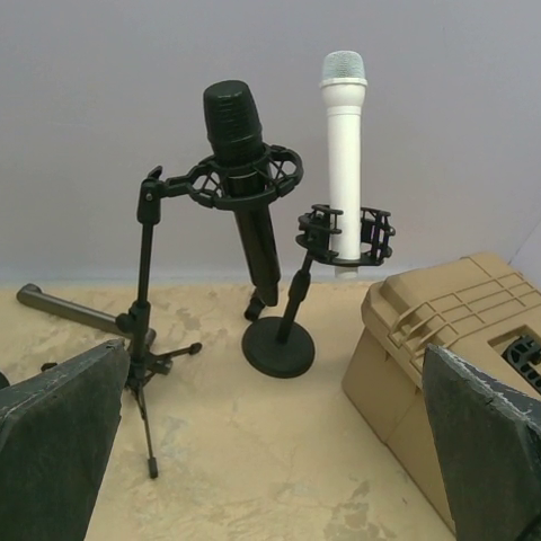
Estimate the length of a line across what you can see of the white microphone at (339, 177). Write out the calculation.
True span ≈ 20.1 cm
Opposite edges: (337, 251), (345, 51)
Span in the image = √((345 − 337)² + (251 − 51)²) = 200 px
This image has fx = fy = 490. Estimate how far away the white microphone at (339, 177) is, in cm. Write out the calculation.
Depth = focal length × true span ÷ span in the image = 490 × 20.1 ÷ 200 = 49.2 cm
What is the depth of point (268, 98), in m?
0.64
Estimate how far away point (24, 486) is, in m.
0.09
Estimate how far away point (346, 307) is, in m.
0.84
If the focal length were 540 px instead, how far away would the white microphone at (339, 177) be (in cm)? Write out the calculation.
Depth = focal length × true span ÷ span in the image = 540 × 20.1 ÷ 200 = 54.3 cm
